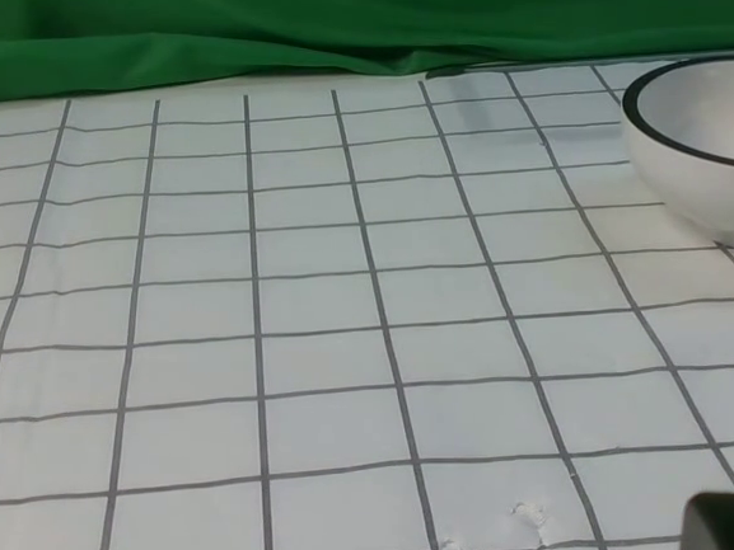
Question: Do you think the point at <43, 272> or the point at <150, 94> is closer to the camera?
Answer: point at <43, 272>

Question: Please report the distance between the lens and the point at <449, 508>. In centimetres, please.
Answer: 34.6

Question: When you look at this photo, can you tell me which of the two, the point at <613, 108> or the point at <111, 407>, is positioned farther away from the camera that took it?
Answer: point at <613, 108>

Question: How far is it from the point at <43, 272> over to the point at <449, 508> (centimetres)?
Answer: 21.1

Question: Tell me the distance from the viewpoint to the point at <720, 202>. In centimetres, please.
Answer: 43.7

Question: Estimate how far the point at <111, 407> lies from the point at <150, 94> in the physical scene. In centimetres, please.
Answer: 27.5

Question: what is distance of the point at <590, 521> to the camera
In centimetres, please.
Answer: 34.1

